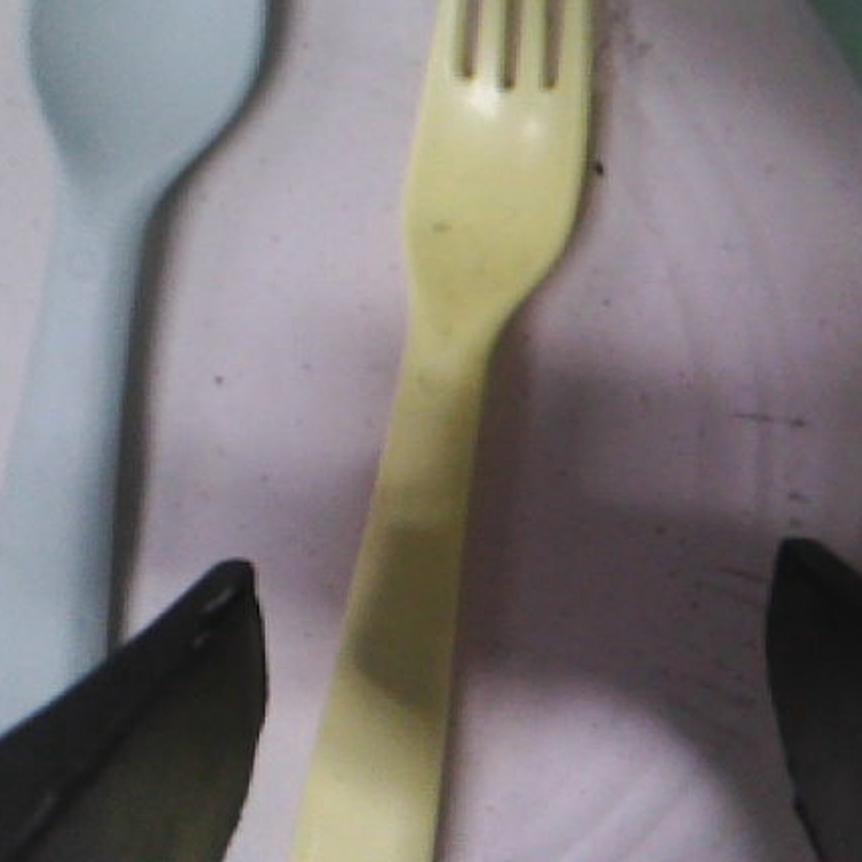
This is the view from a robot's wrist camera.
Input: Would the left-right distance between the spoon at pixel (147, 13) and the fork at pixel (501, 143) start shrinking if the spoon at pixel (147, 13) rolled toward the right of the picture?
Output: yes
Input: Answer false or true: the fork at pixel (501, 143) is to the left of the spoon at pixel (147, 13).
Output: false
Input: Does a band rising from the image's bottom edge touch the fork at pixel (501, 143) before it touches the spoon at pixel (147, 13)?
Output: yes
